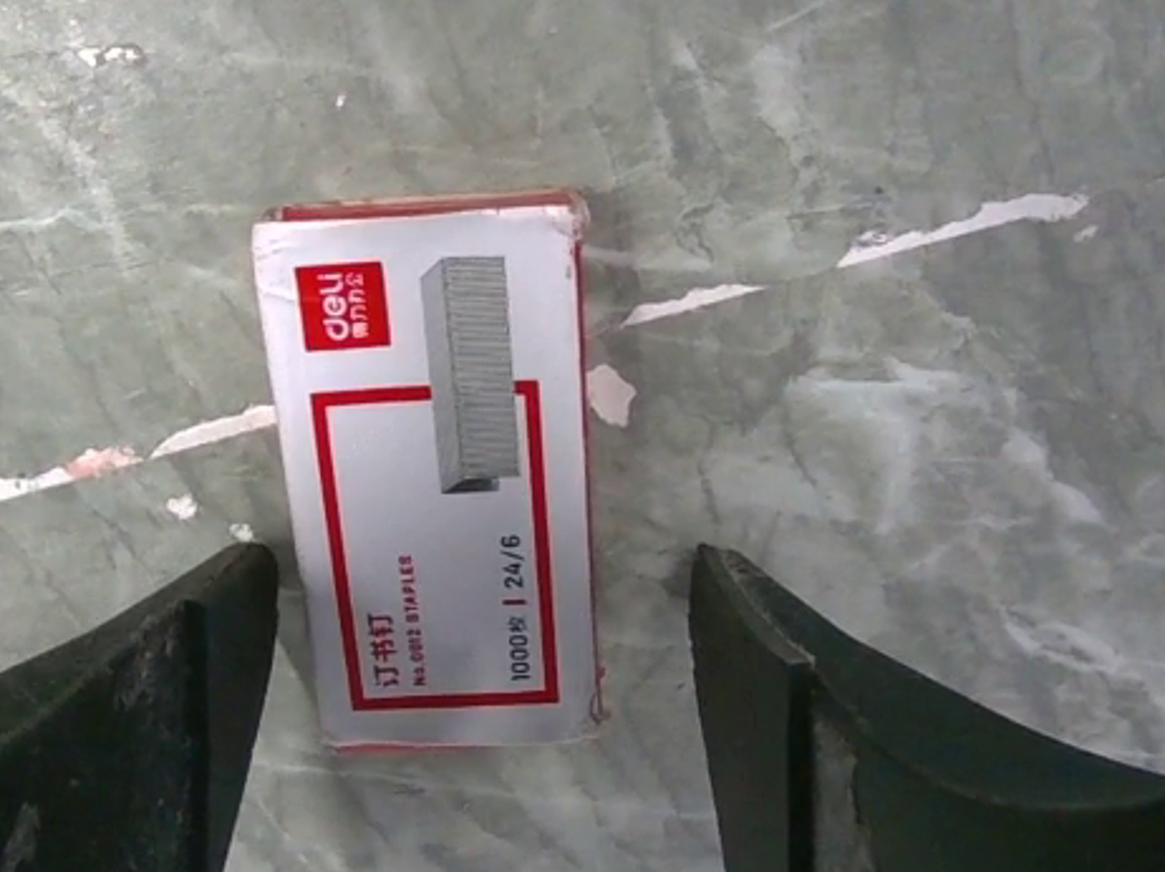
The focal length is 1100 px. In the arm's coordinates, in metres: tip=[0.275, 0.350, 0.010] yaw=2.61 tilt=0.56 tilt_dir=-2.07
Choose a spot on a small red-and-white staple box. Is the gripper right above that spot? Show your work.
Small red-and-white staple box: pixel (429, 477)
Going straight down, the gripper lands at: (479, 570)
Error right in the picture ~ -0.005 m
Error up in the picture ~ 0.018 m
Picture right, in the arm's axes = (cos(yaw), sin(yaw)) = (cos(2.61), sin(2.61)) = (-0.862, 0.507)
Picture up, in the arm's axes = (-sin(yaw), cos(yaw)) = (-0.507, -0.862)
Move = error right * picture right + error up * picture up = -0.005 * (-0.862, 0.507) + 0.018 * (-0.507, -0.862) = (-0.005, -0.018) m
Target = tip + move = (0.275, 0.350) + (-0.005, -0.018) = (0.270, 0.332) m
Length of the move = sqrt((-0.005)**2 + (-0.018)**2) = 0.019 m
Lined up (within 0.02 m)? 0.019 < 0.02, so yes
